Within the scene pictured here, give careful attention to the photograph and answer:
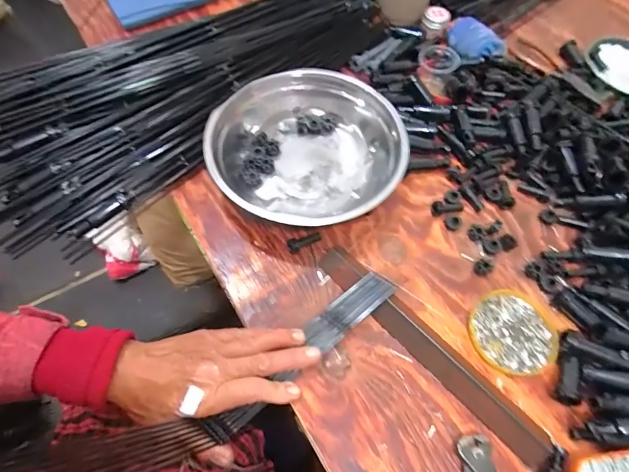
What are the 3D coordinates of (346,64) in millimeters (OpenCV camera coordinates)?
(48, -251, 561)

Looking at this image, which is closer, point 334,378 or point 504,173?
point 334,378

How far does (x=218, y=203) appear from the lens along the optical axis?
1.479ft

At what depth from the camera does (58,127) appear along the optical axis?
1.370ft

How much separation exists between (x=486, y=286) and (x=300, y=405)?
23.5 cm

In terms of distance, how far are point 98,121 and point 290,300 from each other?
0.295 m

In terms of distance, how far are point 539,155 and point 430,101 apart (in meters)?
0.157

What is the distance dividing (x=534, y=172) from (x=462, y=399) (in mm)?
301

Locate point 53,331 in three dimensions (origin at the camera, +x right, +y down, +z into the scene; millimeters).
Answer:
(-229, 84, 334)

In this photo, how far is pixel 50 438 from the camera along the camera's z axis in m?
0.467

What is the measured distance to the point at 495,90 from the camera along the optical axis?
0.548 m

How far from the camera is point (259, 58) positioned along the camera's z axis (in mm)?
486

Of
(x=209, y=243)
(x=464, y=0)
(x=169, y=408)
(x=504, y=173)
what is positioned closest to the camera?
(x=169, y=408)

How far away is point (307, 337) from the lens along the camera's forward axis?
0.371 m

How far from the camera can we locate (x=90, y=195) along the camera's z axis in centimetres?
42.4

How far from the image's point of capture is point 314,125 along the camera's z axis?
0.506m

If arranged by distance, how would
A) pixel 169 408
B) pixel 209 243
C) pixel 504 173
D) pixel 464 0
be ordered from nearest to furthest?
pixel 169 408
pixel 209 243
pixel 504 173
pixel 464 0

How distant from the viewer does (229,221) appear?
442 millimetres

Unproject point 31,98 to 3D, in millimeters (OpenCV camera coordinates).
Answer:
(-322, -156, 434)

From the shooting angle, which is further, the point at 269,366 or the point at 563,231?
the point at 563,231

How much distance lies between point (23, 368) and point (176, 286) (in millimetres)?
901

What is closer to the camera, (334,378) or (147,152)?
(334,378)

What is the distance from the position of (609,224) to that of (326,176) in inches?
12.76
